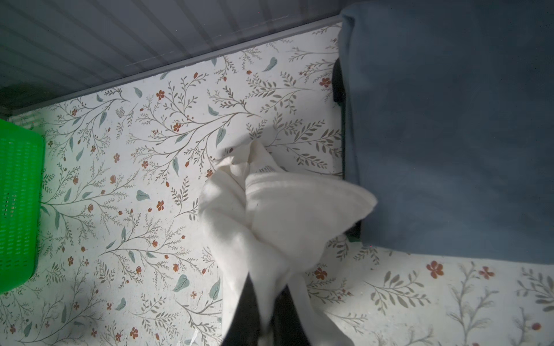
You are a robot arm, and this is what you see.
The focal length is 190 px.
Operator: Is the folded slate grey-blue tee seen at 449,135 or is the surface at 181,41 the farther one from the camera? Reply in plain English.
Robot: Between the folded slate grey-blue tee seen at 449,135 and the surface at 181,41, the one lying at greater depth is the surface at 181,41.
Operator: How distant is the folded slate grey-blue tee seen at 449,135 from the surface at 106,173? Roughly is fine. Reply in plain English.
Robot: distance from the surface at 106,173 to the folded slate grey-blue tee seen at 449,135 is roughly 514 mm
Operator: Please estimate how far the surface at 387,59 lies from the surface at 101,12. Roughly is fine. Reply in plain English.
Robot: The actual distance between the surface at 387,59 and the surface at 101,12 is close to 389 mm.
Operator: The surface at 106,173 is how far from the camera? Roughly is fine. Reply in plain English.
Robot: The image puts the surface at 106,173 at a depth of 384 mm.
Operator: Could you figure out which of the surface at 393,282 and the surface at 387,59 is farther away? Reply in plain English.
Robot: Of the two, the surface at 393,282 and the surface at 387,59, the farther is the surface at 393,282.
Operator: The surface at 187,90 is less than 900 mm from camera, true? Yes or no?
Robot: yes
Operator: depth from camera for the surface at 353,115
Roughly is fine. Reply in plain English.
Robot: The camera sees the surface at 353,115 at a depth of 181 mm.
